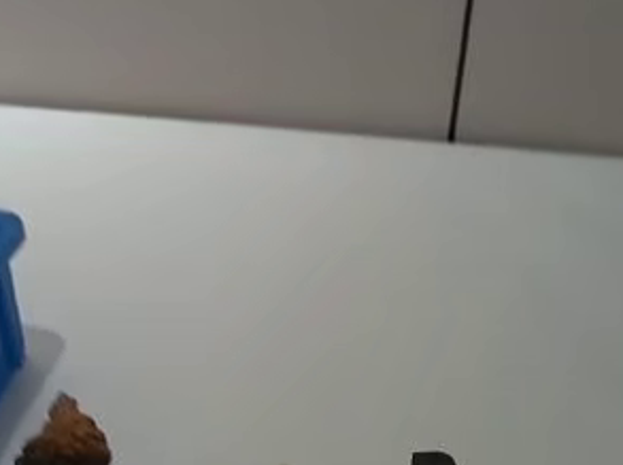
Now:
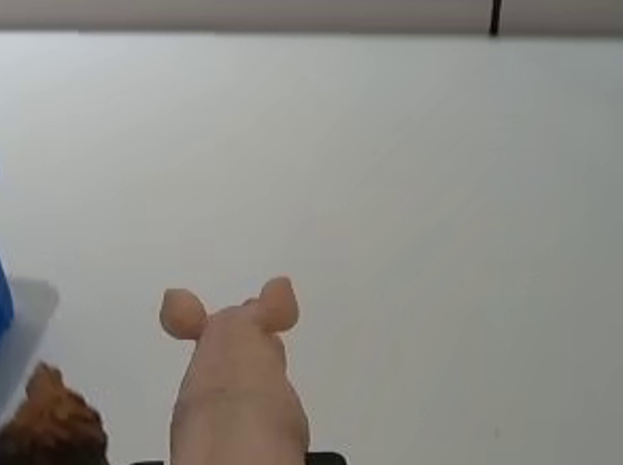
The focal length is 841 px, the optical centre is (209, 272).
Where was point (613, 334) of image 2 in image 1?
[524, 403]
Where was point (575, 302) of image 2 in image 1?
[495, 375]
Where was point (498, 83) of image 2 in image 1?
[451, 183]
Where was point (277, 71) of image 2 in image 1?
[262, 158]
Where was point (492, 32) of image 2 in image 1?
[449, 136]
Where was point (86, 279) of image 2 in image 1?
[87, 330]
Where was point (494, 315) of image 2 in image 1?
[428, 381]
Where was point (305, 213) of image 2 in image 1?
[277, 285]
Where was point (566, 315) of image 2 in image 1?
[487, 385]
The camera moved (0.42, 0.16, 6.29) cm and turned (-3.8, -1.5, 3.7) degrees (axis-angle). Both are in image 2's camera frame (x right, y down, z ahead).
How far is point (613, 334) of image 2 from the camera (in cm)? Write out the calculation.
Match in image 1: (524, 403)
Lens distortion: small
Corrected for the turn = (524, 403) rotated by (3.8, 1.5, -3.7) degrees = (553, 326)
Parallax in x = 553 − 613 = -60 px
Pixels from centre = 553 − 209 = 344 px
Depth = (focal length × move right − pixels from centre × move ahead) / parallax = (841 × 0.42 − 344 × 6.29) / (-60) = (353.22 − 2163.76) / (-60) = -1810.54 / (-60) = 30.2 cm
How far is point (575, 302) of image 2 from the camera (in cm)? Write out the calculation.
Match in image 1: (495, 375)
Lens distortion: small
Corrected for the turn = (495, 375) rotated by (3.8, 1.5, -3.7) degrees = (523, 300)
Parallax in x = 523 − 575 = -52 px
Pixels from centre = 523 − 209 = 314 px
Depth = (focal length × move right − pixels from centre × move ahead) / parallax = (841 × 0.42 − 314 × 6.29) / (-52) = (353.22 − 1975.06) / (-52) = -1621.84 / (-52) = 31.2 cm
